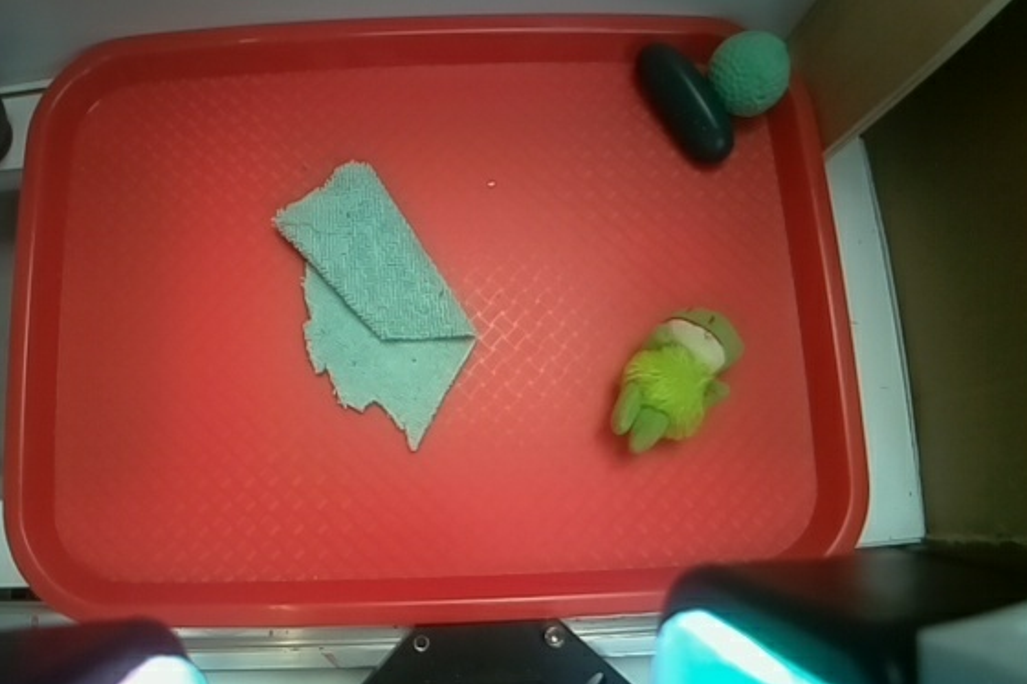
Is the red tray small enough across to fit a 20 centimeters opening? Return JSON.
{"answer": false}
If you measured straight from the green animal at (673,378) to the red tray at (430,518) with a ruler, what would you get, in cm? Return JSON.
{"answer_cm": 13.4}
